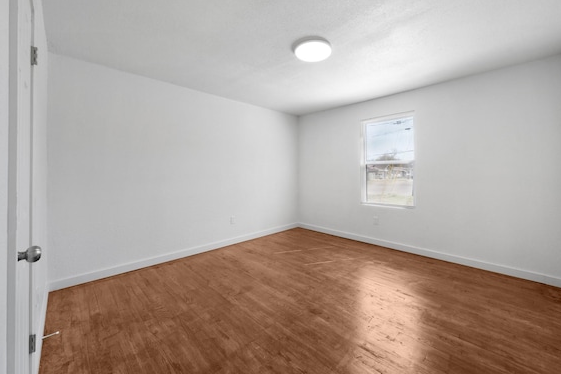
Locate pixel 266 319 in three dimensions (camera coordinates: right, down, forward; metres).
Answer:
(-0.11, 1.15, 2.14)

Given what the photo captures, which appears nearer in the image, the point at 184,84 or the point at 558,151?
the point at 558,151

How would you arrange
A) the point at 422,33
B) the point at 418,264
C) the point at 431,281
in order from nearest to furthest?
1. the point at 422,33
2. the point at 431,281
3. the point at 418,264

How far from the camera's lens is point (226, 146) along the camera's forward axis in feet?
13.8

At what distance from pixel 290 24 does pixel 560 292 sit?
3852 mm

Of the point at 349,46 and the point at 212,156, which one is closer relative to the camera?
the point at 349,46

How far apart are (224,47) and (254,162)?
2359mm

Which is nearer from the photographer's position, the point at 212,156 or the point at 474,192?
the point at 474,192

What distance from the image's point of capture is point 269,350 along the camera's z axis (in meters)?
1.78

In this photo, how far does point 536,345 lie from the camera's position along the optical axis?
1710mm

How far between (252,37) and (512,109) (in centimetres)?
318

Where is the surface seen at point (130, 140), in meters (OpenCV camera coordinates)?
(-1.95, -0.62, 3.22)

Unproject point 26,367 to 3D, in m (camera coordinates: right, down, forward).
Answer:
(-1.23, 0.87, 1.27)

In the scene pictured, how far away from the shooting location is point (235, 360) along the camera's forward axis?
1708mm

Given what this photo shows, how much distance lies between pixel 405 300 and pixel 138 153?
11.9 feet

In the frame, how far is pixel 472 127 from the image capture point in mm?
3042

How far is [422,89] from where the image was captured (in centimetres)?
349

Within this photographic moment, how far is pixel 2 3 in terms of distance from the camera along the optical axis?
2.54 ft

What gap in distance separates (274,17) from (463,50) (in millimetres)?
2064

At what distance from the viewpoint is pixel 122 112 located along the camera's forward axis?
10.3 ft

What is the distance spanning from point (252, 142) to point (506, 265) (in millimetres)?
4175

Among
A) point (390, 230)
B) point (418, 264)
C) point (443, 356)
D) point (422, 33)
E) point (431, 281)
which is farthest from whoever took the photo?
point (390, 230)

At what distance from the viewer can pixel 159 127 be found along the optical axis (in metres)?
3.44
